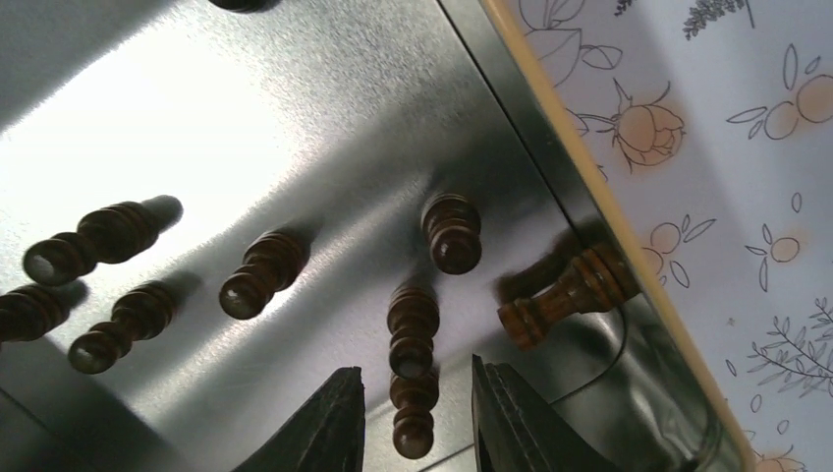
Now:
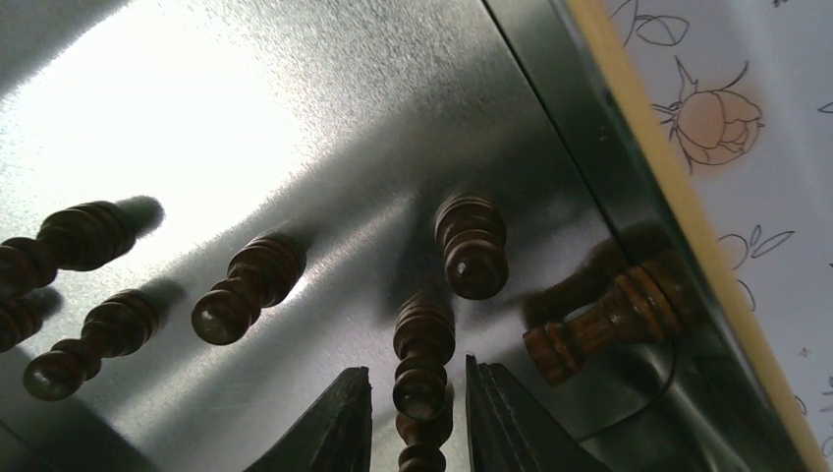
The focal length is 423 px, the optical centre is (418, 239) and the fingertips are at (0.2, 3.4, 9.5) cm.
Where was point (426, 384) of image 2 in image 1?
[417, 349]
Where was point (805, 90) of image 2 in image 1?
[715, 105]
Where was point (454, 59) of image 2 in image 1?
[435, 80]
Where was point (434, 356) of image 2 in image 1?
[423, 327]
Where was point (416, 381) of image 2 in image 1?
[408, 346]
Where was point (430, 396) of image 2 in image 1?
[421, 359]
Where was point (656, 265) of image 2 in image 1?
[603, 247]
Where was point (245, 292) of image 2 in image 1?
[262, 275]
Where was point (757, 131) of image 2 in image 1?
[681, 137]
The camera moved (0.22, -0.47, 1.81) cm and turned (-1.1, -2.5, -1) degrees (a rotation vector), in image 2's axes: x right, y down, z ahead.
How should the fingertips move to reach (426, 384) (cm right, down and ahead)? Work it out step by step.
Same point in image 1: (417, 349)
Lens distortion: small
Corrected for the turn = (417, 349) rotated by (1.1, 2.5, 1) degrees = (434, 341)
Parallax in y = 341 - 384 = -43 px
Pixels from centre = 341 - 239 = 102 px
Depth = (focal length × move down - pixels from centre × move ahead) / parallax = (423 × (-0.47) - 102 × 1.81) / (-43) = (-198.81 - 184.62) / (-43) = -383.43 / (-43) = 8.9 cm
Right of the camera = (x - centre x) × depth / focal length = (426 - 418) × 8.9 / 423 = 0.2 cm
Down from the camera = (y - centre y) × depth / focal length = (384 - 239) × 8.9 / 423 = 3.1 cm
Offset = (right, down, depth) - fingertips = (0.2, 3.1, 8.9) - (0.2, 3.4, 9.5) = (0.0, -0.3, -0.6) cm
If I closed now, would that point be between the fingertips? yes
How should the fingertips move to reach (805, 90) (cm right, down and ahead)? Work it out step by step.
Same point in image 1: (715, 105)
Lens distortion: small
Corrected for the turn = (715, 105) rotated by (1.1, 2.5, 1) degrees = (748, 97)
Parallax in x = 748 - 805 = -57 px
Pixels from centre = 748 - 418 = 330 px
Depth = (focal length × move right - pixels from centre × move ahead) / parallax = (423 × 0.22 - 330 × 1.81) / (-57) = (93.06 - 597.3) / (-57) = -504.24 / (-57) = 8.8 cm
Right of the camera = (x - centre x) × depth / focal length = (805 - 418) × 8.8 / 423 = 8.1 cm
Down from the camera = (y - centre y) × depth / focal length = (90 - 239) × 8.8 / 423 = -3.1 cm
Offset = (right, down, depth) - fingertips = (8.1, -3.1, 8.8) - (0.2, 3.4, 9.5) = (7.9, -6.5, -0.7) cm
If I closed now, would that point be between the fingertips? no
